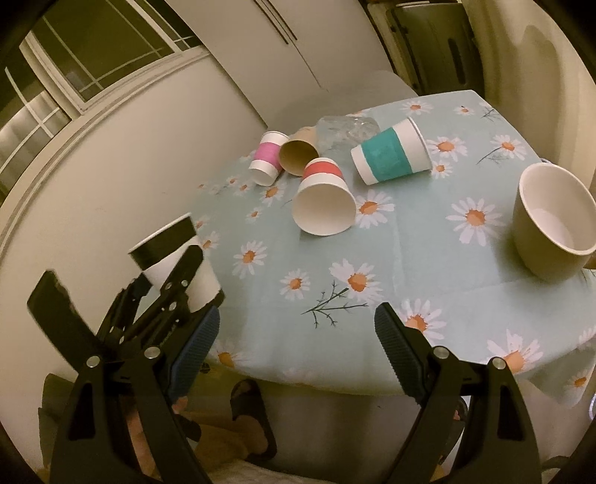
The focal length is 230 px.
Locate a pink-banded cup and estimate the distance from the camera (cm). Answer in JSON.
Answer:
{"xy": [268, 158], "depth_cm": 38.5}

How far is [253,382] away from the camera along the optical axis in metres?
0.652

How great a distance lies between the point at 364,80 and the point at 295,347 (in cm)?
84.5

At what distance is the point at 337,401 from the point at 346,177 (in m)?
0.548

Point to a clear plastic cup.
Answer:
(346, 130)

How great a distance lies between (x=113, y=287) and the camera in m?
0.603

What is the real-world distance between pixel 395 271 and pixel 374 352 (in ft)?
0.265

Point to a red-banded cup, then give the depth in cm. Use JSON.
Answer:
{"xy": [322, 201], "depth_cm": 24.5}

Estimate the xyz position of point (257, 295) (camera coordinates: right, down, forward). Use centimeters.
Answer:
(-4.8, 6.1, 28.4)

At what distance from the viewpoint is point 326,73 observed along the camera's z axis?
113.3 cm

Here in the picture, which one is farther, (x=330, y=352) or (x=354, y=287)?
(x=354, y=287)

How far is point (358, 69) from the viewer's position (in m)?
1.062

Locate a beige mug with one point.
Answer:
(551, 227)

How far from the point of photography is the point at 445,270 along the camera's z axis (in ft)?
0.590

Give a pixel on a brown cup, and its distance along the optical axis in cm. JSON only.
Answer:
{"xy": [298, 155], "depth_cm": 36.5}

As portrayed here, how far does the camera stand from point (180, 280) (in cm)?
16.0

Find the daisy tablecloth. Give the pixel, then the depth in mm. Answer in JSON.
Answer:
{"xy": [410, 261], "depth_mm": 206}

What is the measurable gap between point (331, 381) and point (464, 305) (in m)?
0.137

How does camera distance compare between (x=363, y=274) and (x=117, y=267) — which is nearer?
(x=363, y=274)

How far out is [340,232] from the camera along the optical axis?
0.273 meters

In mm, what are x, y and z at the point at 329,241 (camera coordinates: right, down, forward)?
(41, -7, 274)

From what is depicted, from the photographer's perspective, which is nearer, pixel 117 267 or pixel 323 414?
pixel 323 414

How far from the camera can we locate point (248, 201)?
426 millimetres
